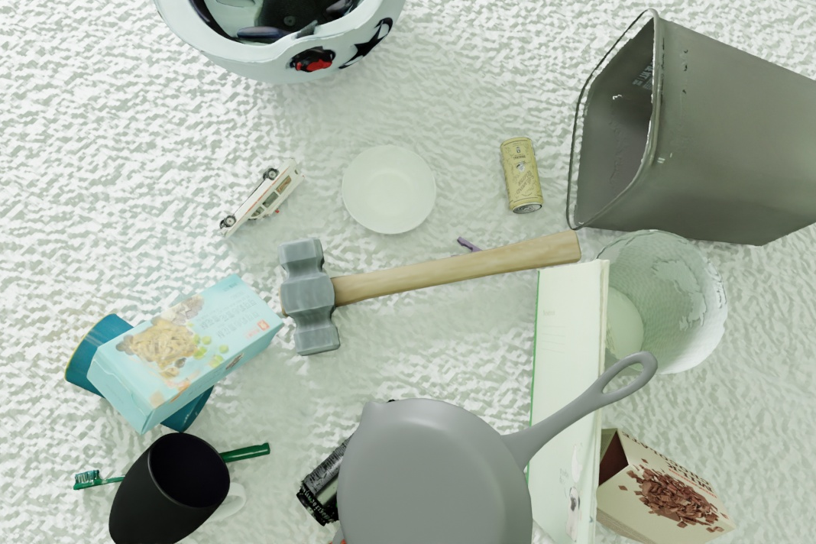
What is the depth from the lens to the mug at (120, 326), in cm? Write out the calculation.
Edges: (81, 341), (198, 415)
Actual size parallel to the image plane: about 13.7 cm
Apparent size = sqrt((198 - 81)^2 + (415 - 341)^2) = 138 px
Focal length: about 700 px
Depth = focal length * actual size / apparent size = 700 * 13.7 / 138 = 69.5 cm
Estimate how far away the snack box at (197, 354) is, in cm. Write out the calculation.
Edges: (108, 401), (258, 294)
Actual size parallel to the image plane: about 17.5 cm
Apparent size = sqrt((258 - 108)^2 + (401 - 294)^2) = 184 px
Depth = focal length * actual size / apparent size = 700 * 17.5 / 184 = 66.6 cm
